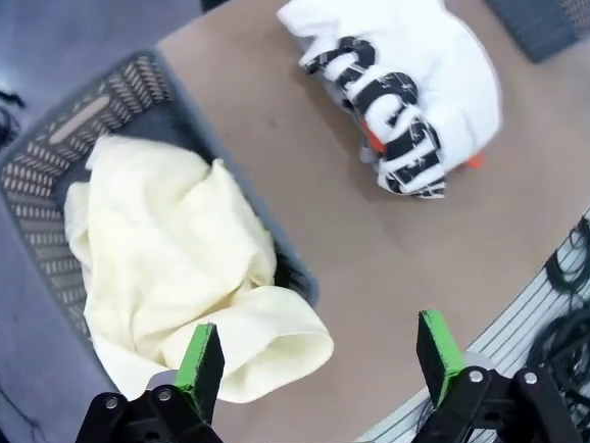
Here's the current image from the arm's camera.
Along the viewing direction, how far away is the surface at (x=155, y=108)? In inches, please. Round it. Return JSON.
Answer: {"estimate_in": 17}
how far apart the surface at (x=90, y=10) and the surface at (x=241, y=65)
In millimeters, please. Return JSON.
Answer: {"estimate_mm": 1371}
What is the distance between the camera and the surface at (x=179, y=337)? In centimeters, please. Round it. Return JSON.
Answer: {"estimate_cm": 31}
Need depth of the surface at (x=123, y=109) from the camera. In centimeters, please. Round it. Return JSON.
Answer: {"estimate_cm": 39}
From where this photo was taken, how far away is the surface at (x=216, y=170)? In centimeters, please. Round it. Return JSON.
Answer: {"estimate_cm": 34}
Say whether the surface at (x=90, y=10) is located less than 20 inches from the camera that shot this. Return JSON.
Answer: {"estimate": false}
